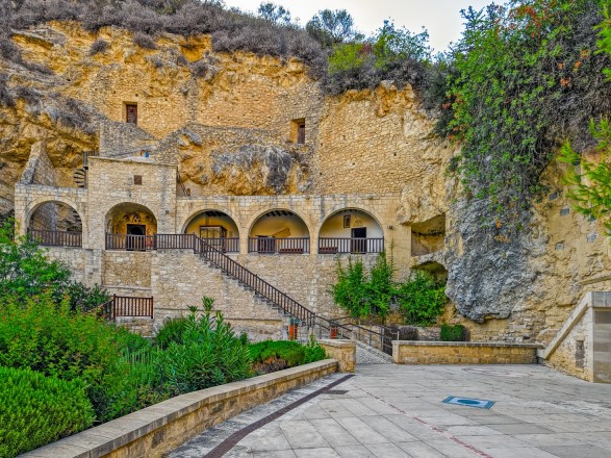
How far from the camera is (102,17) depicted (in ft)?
80.6

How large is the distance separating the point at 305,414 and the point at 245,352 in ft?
4.04

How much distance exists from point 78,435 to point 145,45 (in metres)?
26.5

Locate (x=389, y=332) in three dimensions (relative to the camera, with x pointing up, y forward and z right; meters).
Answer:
(-3.53, 14.68, 2.86)

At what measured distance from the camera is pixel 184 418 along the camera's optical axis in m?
3.80

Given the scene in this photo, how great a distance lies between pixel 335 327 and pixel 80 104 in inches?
745

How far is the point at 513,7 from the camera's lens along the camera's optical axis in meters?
12.4

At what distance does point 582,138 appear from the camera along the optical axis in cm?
1089

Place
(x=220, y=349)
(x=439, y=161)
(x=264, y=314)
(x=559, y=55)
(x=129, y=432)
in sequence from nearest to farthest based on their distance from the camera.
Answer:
(x=129, y=432) < (x=220, y=349) < (x=559, y=55) < (x=264, y=314) < (x=439, y=161)

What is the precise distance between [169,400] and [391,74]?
21024 millimetres

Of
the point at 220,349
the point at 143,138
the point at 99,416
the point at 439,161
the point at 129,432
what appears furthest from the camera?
the point at 143,138

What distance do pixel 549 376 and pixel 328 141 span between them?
17.4 metres

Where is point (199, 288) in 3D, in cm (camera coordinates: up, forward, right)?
(-225, 1603, -400)

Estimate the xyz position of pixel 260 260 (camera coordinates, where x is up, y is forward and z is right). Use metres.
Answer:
(-1.38, 18.60, -1.95)

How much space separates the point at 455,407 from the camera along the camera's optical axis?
569 centimetres

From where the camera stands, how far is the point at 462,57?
14.6 m

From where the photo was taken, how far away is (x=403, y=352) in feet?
37.8

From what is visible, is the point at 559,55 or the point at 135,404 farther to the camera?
the point at 559,55

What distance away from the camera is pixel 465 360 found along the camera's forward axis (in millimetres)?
11504

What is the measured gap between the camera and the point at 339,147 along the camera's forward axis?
23.7 metres

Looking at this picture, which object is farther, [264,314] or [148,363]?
[264,314]

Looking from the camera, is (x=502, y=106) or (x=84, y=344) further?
(x=502, y=106)

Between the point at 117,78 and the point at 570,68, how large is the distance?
22901 millimetres
